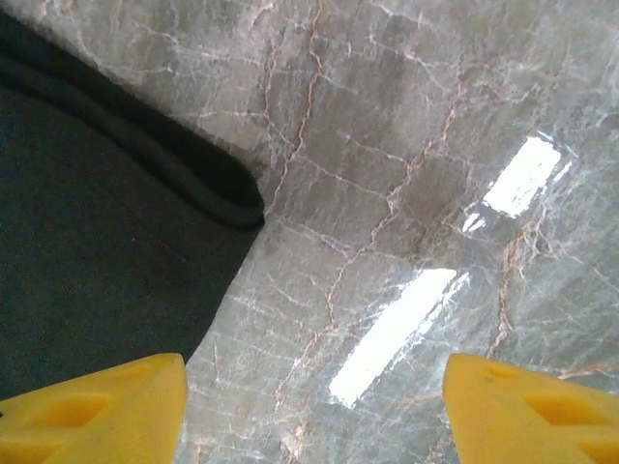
| the black fabric @ (132, 221) forward separation from the jaw tips along the approach axis (millimetres) | 33 |
| planar TCP move to the black fabric @ (132, 221) (millimetres; count left and down as positive) | +54, -25 |
